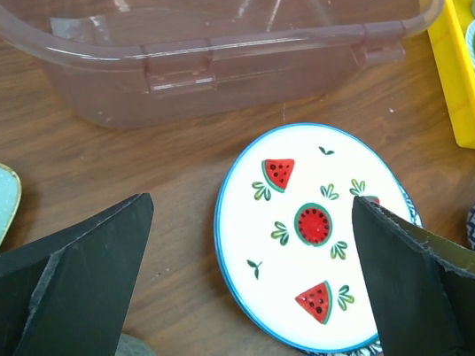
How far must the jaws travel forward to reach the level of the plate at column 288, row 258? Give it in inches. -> 2.0
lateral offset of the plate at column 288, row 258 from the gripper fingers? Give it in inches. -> right: 1.0
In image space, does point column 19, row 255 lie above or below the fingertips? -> below
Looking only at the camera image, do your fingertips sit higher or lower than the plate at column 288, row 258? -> higher
